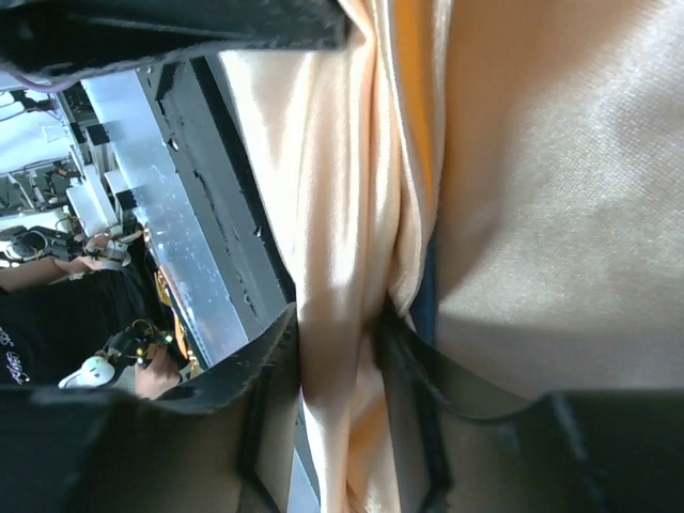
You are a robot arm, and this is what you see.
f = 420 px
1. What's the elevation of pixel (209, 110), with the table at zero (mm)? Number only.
0
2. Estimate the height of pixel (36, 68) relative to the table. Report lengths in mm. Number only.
75
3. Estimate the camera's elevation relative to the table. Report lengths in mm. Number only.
81
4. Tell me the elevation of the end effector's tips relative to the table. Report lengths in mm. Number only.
18
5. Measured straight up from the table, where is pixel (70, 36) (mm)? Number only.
67
